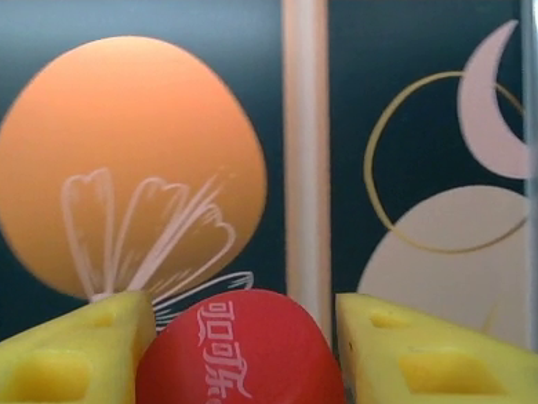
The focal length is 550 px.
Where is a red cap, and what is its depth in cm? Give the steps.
Position in the image: (250, 337)
Edges: (138, 368), (338, 368)
Size in the image = 338 - 138 = 200 px
Actual size ≈ 2.7 cm
Depth = focal length * actual size / size in the image = 550 * 2.7 / 200 = 7.4 cm
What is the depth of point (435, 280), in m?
0.56
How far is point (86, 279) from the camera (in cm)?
52.8
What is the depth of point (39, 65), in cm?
52.1
